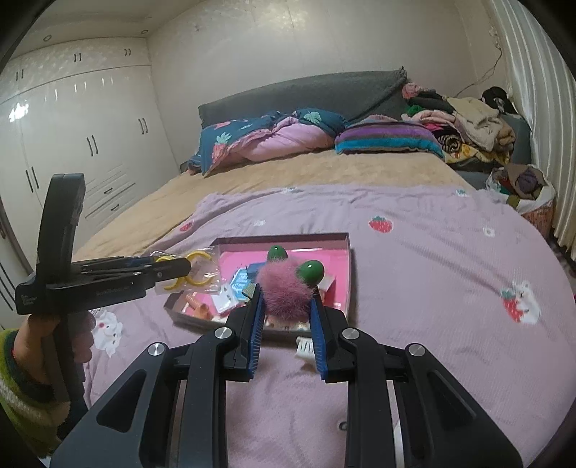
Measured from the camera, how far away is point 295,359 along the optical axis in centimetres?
25.8

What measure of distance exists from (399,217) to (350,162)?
0.59 m

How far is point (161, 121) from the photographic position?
234.4cm

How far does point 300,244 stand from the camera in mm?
462

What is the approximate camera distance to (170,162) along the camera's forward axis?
2.60m

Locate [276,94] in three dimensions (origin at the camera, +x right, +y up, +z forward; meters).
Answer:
(-0.093, 1.380, 1.823)

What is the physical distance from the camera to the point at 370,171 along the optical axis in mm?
839

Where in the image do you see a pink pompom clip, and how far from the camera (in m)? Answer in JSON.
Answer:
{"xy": [286, 286], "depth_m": 0.118}

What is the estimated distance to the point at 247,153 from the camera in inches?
52.29

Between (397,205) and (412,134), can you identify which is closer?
(397,205)

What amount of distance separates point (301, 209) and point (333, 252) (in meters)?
0.23

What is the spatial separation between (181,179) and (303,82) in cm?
143.9

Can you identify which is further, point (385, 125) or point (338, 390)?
point (385, 125)

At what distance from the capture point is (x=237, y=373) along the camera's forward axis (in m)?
0.06

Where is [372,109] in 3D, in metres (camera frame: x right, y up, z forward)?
(0.771, 1.138, 1.643)

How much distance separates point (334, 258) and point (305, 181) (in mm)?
505

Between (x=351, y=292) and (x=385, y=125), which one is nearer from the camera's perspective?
(x=351, y=292)

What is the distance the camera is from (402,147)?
100.7 cm
